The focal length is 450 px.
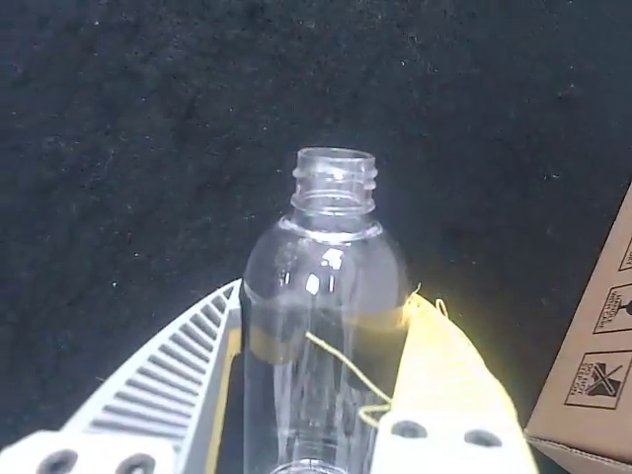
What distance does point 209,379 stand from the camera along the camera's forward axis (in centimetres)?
9.5

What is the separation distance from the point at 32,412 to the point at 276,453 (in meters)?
0.086

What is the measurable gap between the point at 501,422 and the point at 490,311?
109mm

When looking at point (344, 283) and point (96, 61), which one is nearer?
point (344, 283)

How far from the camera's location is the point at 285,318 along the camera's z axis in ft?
0.351

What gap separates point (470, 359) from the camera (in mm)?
99

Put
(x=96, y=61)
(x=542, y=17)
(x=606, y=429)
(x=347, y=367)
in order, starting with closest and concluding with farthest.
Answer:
(x=347, y=367) → (x=606, y=429) → (x=96, y=61) → (x=542, y=17)

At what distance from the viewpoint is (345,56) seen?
20.3 cm

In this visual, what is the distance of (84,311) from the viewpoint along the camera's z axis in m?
0.155

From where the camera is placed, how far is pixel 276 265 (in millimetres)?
112

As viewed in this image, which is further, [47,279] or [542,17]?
[542,17]

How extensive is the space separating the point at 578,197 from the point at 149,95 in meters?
0.193

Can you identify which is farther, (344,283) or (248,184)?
(248,184)

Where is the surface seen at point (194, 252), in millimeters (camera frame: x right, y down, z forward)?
(-41, 8, 167)

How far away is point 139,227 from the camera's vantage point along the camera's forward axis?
0.544 ft

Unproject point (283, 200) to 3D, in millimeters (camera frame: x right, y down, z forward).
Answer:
(-8, -12, 178)

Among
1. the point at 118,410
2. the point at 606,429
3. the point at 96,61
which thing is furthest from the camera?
the point at 96,61

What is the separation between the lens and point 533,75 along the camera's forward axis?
22.1 cm

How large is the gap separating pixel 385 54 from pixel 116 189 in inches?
5.20

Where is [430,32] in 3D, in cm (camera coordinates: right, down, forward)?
(6.0, -9.6, 21.6)

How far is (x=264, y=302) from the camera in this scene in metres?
0.110

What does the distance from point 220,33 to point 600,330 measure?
19.5cm

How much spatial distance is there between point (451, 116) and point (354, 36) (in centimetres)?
5.8
